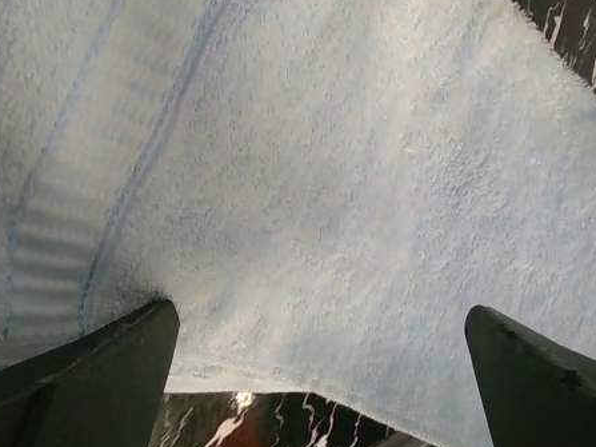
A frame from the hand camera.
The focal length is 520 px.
Which one is closer up, point (x=522, y=262) or point (x=183, y=99)? Tell me briefly.
=> Point (x=183, y=99) is closer to the camera.
how far away is point (x=428, y=44) from the camera in this shot
Tell me briefly.
=> It's roughly 18.7 cm from the lens.
I'd like the distance from the camera to the towel @ (x=363, y=170). Tell me briefly.
=> The camera is 18.7 cm from the towel @ (x=363, y=170).
Measure how much further back point (x=196, y=231) is relative to point (x=56, y=95). Tell me briefly.
=> Roughly 3.9 cm.
Guess how far point (x=231, y=267) is from the lens. Tell me briefly.
=> It's roughly 16.3 cm from the lens.
What's the 3D distance point (x=522, y=262) to the towel @ (x=363, y=170)? Tell me briefly.
=> Around 12.2 cm.
Estimate depth: point (x=412, y=290). Tell me briefly.
=> 22.2 cm or so.
